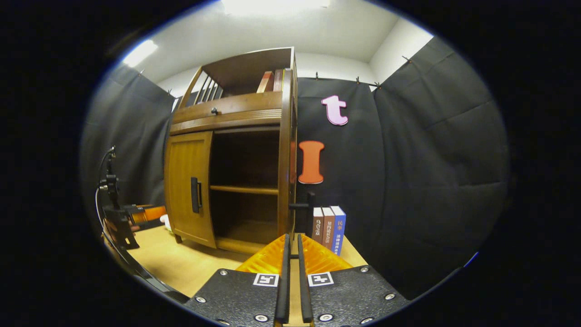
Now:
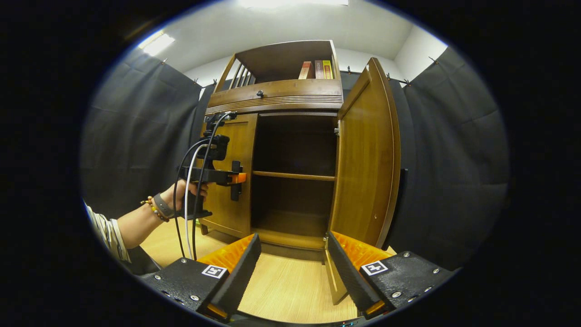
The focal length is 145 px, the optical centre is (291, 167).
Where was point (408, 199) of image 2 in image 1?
[379, 204]
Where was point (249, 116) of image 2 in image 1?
[205, 134]
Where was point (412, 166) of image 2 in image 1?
[381, 170]
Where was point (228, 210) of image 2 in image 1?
[195, 221]
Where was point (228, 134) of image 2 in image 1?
[188, 151]
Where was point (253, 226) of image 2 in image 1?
[218, 235]
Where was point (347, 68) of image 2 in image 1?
[315, 74]
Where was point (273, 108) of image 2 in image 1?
[227, 125]
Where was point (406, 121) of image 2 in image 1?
[375, 126]
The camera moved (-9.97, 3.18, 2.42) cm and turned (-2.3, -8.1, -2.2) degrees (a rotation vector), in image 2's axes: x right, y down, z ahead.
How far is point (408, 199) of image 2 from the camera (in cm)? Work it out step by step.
In image 1: (379, 204)
Lens distortion: too large to triangulate
Depth ≈ 75.6 cm
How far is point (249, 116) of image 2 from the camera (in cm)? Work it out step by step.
In image 1: (205, 134)
Lens distortion: too large to triangulate
Depth ≈ 48.0 cm
